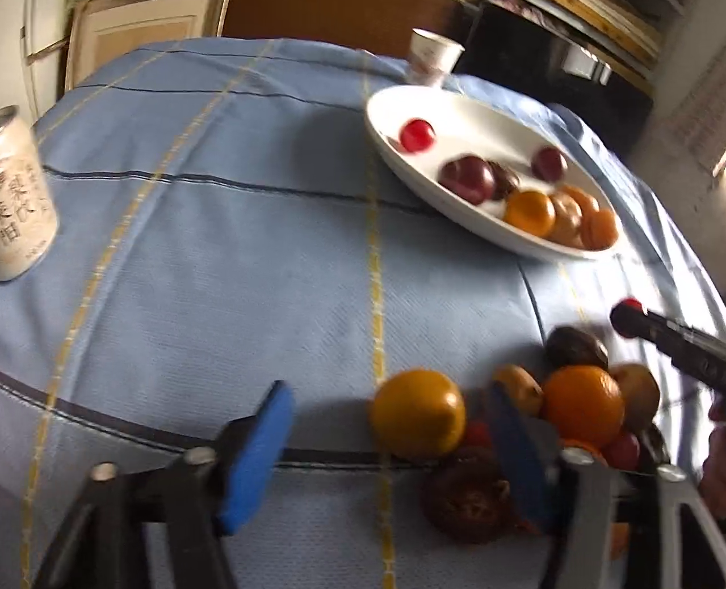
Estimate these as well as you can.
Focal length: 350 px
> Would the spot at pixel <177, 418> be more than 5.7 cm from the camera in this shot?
yes
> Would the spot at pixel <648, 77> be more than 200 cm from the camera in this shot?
no
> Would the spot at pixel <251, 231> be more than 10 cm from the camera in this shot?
yes
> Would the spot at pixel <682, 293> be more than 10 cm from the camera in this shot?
yes
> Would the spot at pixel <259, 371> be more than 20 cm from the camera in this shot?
no
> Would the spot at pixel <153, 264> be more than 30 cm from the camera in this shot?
no
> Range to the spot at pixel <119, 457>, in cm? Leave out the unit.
10.6
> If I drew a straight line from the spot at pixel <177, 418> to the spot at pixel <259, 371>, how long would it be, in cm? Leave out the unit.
4.3
